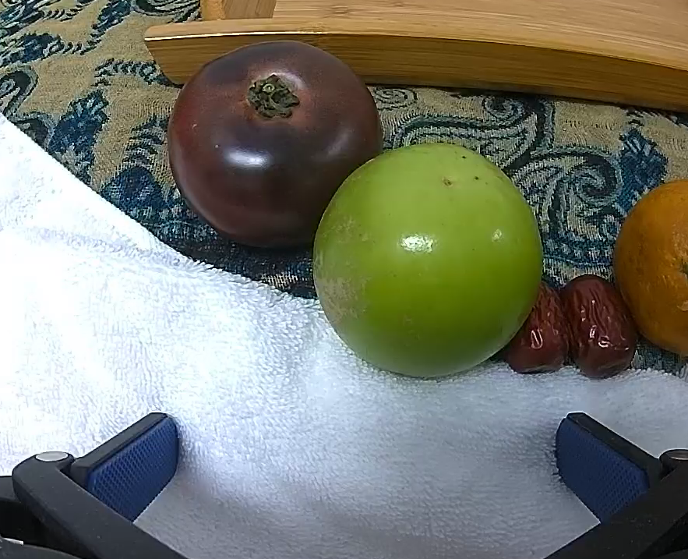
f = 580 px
How far is the point at <328, 323> from the point at <555, 460>? I need it in meters.
0.070 metres.
Guess how far the point at <152, 157> is from the lens. I need it in meters.
0.197 metres.
How much farther away does the point at <153, 190> sit than the point at <555, 460>? I need it in meters.
0.049 metres.
Compute the depth of the point at <429, 244> in camera coordinates. I need it in meters.
0.126 metres.
